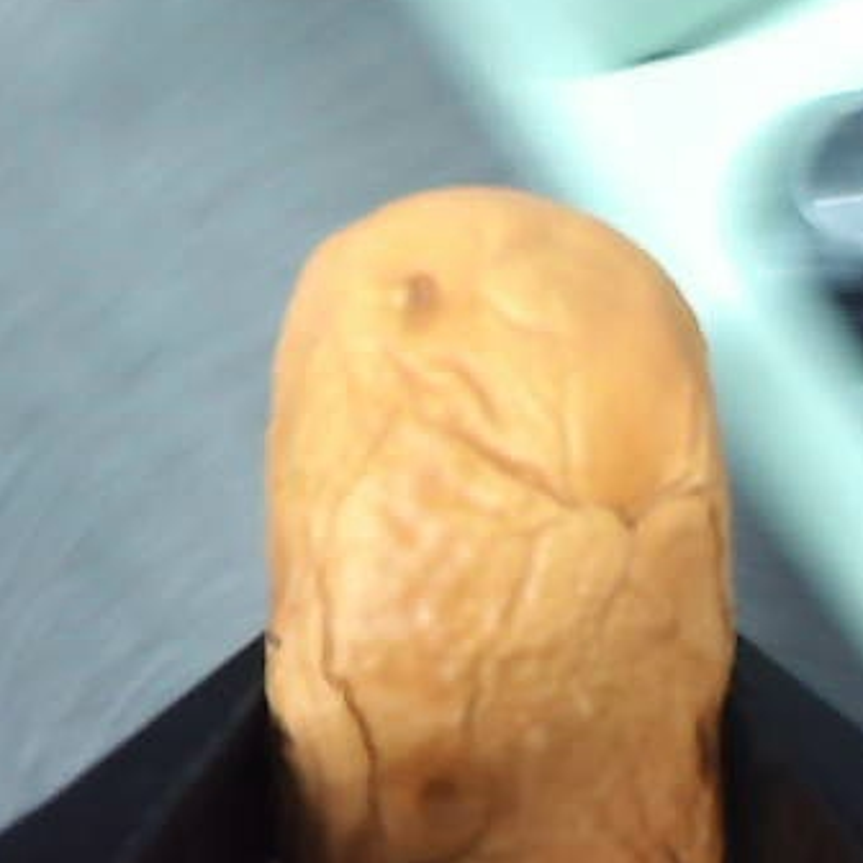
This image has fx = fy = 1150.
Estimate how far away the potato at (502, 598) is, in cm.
10.6
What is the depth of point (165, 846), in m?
0.085
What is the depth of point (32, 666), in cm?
25.1
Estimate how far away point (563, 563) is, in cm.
9.8
